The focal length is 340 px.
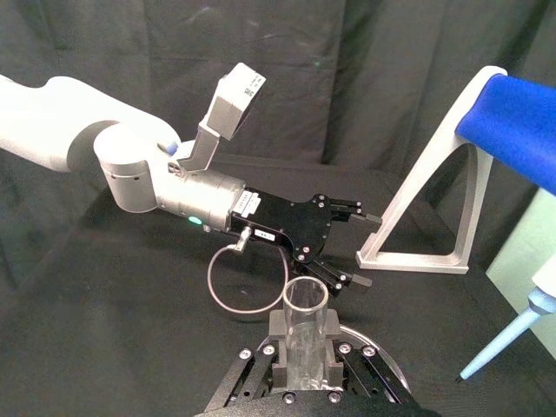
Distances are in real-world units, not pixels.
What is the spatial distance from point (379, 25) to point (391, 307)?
1.740ft

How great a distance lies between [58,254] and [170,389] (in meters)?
0.24

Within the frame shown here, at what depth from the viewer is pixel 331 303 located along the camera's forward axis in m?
0.43

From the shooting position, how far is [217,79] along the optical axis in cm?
71.0

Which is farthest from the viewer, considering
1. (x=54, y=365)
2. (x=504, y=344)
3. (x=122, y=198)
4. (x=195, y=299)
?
(x=195, y=299)

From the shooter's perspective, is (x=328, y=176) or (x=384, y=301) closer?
(x=384, y=301)

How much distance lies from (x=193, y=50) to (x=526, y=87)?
1.910ft

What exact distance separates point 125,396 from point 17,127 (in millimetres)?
287

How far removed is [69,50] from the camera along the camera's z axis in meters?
0.70

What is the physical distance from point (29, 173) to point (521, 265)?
48.66 inches

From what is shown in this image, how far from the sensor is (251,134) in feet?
2.53

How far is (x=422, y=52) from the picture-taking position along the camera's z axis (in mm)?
674

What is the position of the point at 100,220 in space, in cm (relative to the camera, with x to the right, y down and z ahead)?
(-26.0, 1.6, 49.9)

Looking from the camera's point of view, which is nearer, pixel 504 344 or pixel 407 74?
pixel 504 344

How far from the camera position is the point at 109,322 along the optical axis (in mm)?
354

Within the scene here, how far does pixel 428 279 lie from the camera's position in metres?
0.49

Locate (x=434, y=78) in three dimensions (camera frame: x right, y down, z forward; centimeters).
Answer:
(32.3, -26.8, 69.7)

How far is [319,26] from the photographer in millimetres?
649

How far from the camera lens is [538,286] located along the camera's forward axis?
0.22 metres

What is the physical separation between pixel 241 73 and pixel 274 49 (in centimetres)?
48.0

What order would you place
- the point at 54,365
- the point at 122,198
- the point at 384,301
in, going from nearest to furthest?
the point at 54,365
the point at 122,198
the point at 384,301

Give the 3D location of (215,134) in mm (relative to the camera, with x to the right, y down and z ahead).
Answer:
(-48, -58, 266)

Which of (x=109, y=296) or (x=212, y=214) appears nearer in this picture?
(x=212, y=214)
